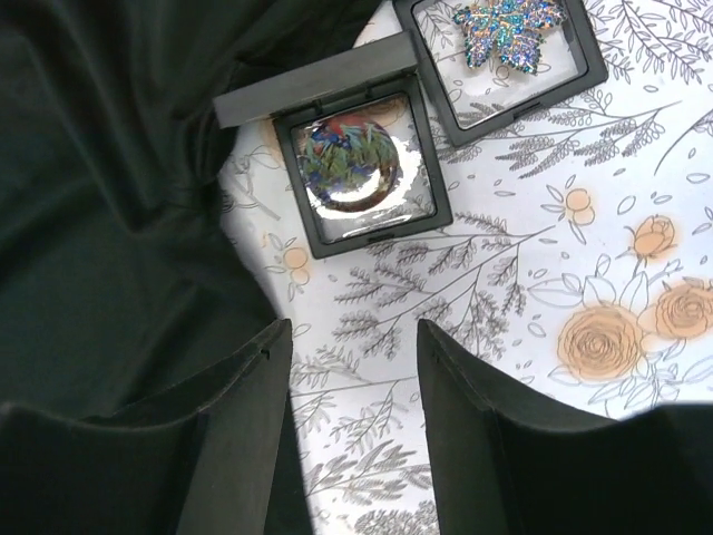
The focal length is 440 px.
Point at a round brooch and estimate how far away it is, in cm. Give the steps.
Position in the image: (350, 161)
Edges: (301, 163), (398, 163)
Size in pixels = 398 - 301 = 97 px
Physical size: about 4.5 cm
Distance from the camera = focal length * physical size / size in pixels = 440 * 4.5 / 97 = 20.4 cm
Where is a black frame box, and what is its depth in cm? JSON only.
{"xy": [318, 94], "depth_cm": 13.7}
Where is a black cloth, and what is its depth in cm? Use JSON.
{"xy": [127, 292], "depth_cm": 23.9}
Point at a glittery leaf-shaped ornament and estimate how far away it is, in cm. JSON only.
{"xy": [508, 27], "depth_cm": 17.6}
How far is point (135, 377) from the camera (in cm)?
24.7
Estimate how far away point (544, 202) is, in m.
0.203
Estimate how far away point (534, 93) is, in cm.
19.2
